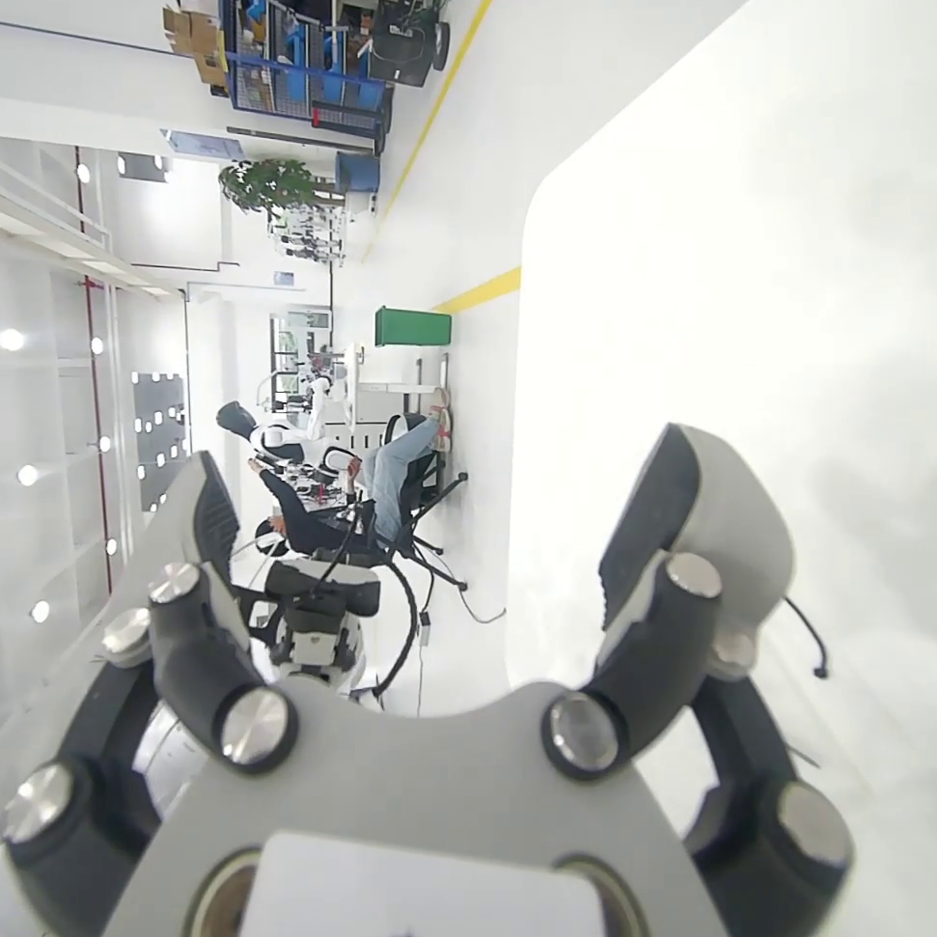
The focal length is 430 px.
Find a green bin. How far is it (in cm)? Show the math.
Pixel: (392, 327)
Edges: (375, 326), (451, 326)
Span in the image = 451 - 375 = 76 px
Real span ≈ 47.3 cm
Distance = focal length × real span / span in the image = 430 × 47.3 / 76 = 267.6 cm
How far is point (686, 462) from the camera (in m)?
0.09
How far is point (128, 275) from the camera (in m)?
6.16
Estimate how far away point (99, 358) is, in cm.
616.8
